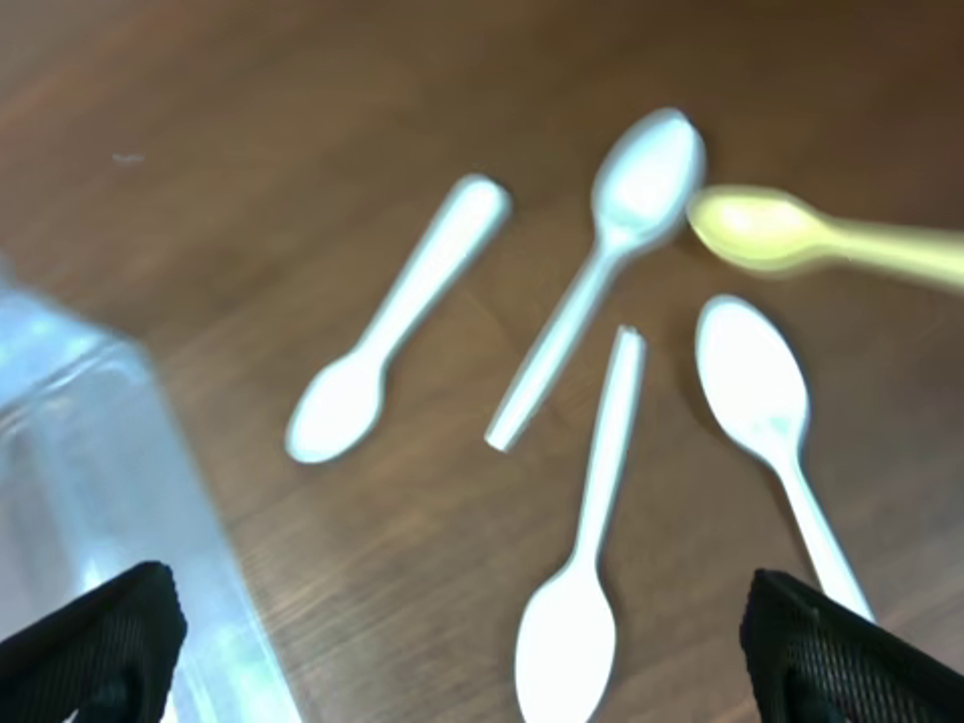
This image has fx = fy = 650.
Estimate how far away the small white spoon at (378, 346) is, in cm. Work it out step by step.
True span ≈ 16.3 cm
Edges: (303, 461), (490, 180)
Span in pixels = √((490 − 303)² + (461 − 180)²) = 338 px
Distance from the camera = focal length × true span / span in pixels = 650 × 16.3 / 338 = 31.3 cm
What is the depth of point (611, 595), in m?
0.265
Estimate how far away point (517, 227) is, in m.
0.314
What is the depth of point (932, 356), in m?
0.259
